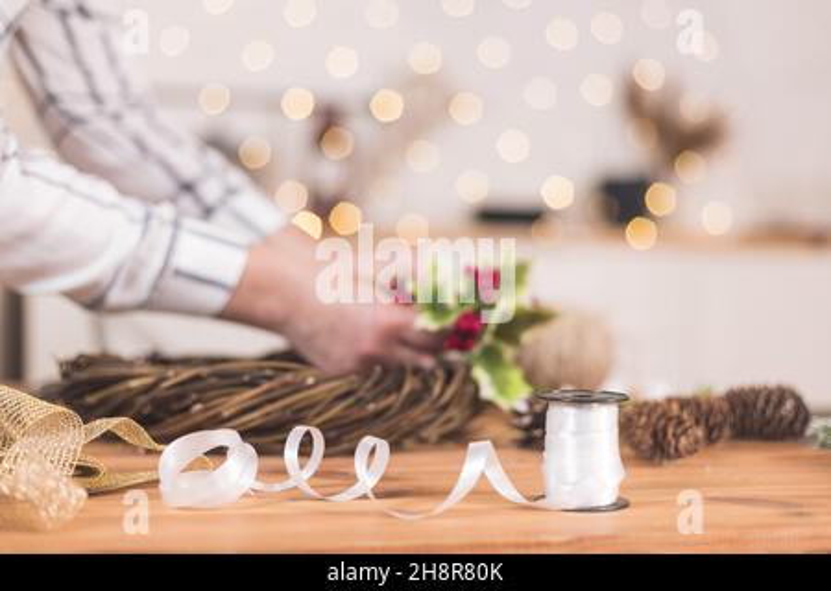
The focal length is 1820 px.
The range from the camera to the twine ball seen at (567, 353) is 1.50 m.
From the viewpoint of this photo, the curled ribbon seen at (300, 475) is 1.16 m away.
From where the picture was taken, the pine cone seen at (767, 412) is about 1.38 m away.
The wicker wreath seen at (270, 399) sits 1.31 m from the camera.
